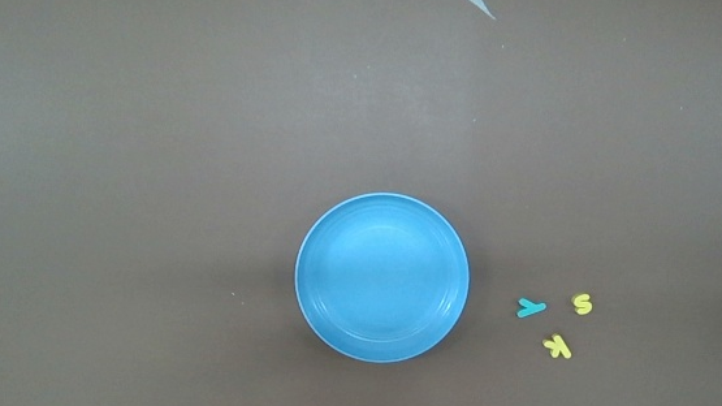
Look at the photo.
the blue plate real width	197 mm
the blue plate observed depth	591 mm
